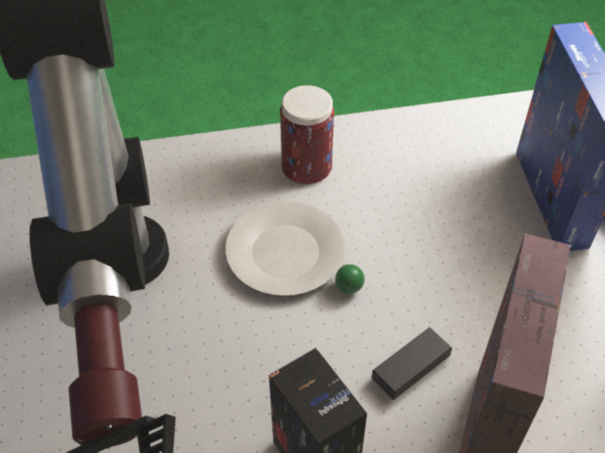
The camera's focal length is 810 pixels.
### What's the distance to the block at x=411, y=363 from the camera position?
Along the camera's viewing axis, the block at x=411, y=363 is 3.5 feet out.

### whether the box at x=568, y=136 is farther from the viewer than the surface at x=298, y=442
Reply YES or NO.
YES

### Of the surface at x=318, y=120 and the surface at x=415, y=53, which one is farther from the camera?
Of the surface at x=415, y=53 and the surface at x=318, y=120, the one with the larger depth is the surface at x=415, y=53.

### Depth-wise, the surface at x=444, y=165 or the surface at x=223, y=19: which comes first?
Between the surface at x=444, y=165 and the surface at x=223, y=19, the lens is nearest to the surface at x=444, y=165.

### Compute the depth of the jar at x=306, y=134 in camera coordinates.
The distance from the camera to the jar at x=306, y=134 is 4.0 feet.

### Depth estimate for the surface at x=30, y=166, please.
The estimated depth of the surface at x=30, y=166 from the camera is 4.4 feet.

